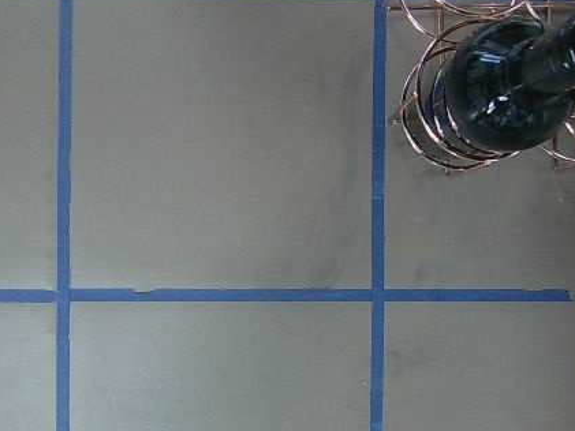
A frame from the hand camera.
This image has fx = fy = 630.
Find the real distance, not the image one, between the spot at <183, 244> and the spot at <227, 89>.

About 12.6 cm.

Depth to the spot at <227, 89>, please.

About 50.2 cm.

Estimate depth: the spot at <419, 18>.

About 49.7 cm.

